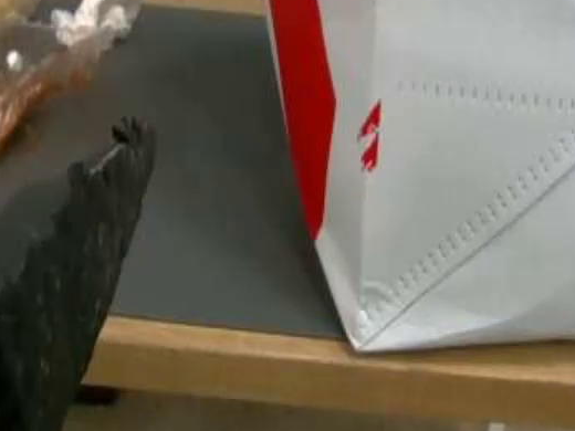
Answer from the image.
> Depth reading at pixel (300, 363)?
Roughly 25.4 cm
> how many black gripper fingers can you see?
just one
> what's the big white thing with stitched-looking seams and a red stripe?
it looks like a white and red fabric bag.
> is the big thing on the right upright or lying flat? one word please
upright
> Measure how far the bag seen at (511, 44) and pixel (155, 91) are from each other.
Roughly 32.5 cm
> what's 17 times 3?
it's 51
